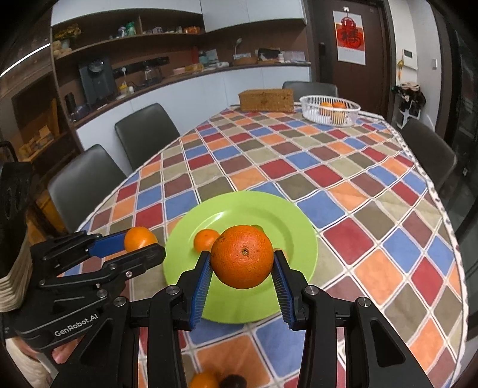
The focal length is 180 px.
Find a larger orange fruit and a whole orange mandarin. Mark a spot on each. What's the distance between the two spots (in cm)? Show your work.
Larger orange fruit: at (243, 252), depth ≈ 10.4 cm
Whole orange mandarin: at (138, 237), depth ≈ 14.2 cm
Offset across the image ≈ 9.1 cm
Depth offset = 14.2 − 10.4 = 3.8 cm
Straight-line distance = √(offset across the image² + depth offset²) = √(9.1² + 3.8²) = 9.9 cm
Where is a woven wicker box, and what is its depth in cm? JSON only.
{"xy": [261, 100], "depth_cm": 74.6}
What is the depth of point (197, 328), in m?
0.18
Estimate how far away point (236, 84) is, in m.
1.64
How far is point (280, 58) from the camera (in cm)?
141.0
